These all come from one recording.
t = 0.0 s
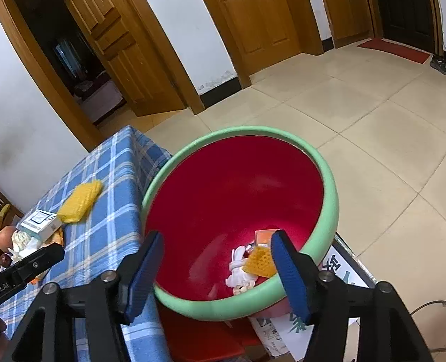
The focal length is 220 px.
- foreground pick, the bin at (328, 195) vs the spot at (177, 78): The bin at (328, 195)
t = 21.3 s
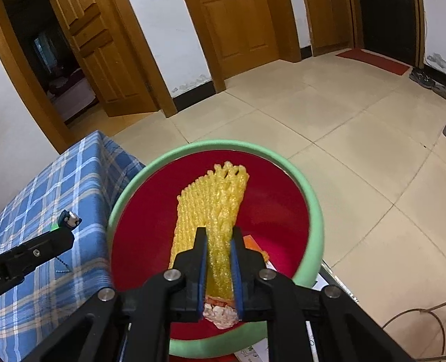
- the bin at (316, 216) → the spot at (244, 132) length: 1.081m
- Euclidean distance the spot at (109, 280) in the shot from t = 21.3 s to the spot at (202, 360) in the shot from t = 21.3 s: 0.196m
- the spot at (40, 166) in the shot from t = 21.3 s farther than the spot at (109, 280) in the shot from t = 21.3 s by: 1.091m
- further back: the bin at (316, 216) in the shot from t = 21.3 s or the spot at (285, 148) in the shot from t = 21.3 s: The spot at (285, 148) in the shot from t = 21.3 s
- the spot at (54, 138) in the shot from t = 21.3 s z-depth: 1.213m
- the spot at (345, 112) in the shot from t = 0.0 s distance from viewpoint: 1.027m
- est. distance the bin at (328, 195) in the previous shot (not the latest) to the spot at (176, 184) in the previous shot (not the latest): 0.221m
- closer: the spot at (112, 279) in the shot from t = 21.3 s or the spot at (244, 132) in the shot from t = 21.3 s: The spot at (112, 279) in the shot from t = 21.3 s
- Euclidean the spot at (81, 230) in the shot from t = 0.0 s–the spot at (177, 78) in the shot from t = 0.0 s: 1.427m
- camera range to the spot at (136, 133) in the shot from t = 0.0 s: 0.451m
